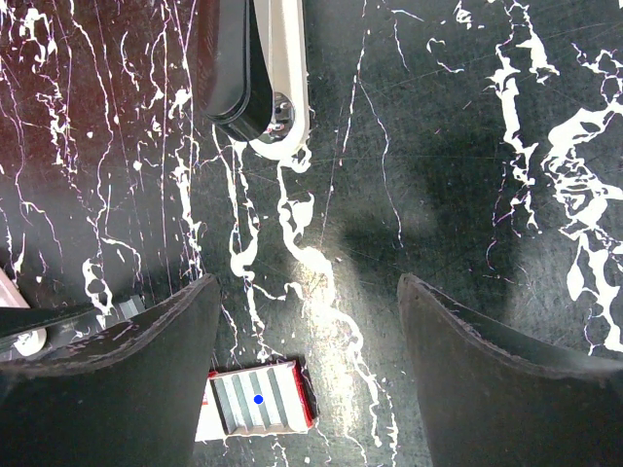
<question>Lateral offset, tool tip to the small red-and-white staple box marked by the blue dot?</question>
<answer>33 millimeters left</answer>
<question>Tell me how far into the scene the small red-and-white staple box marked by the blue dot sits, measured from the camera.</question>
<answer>233 millimeters</answer>
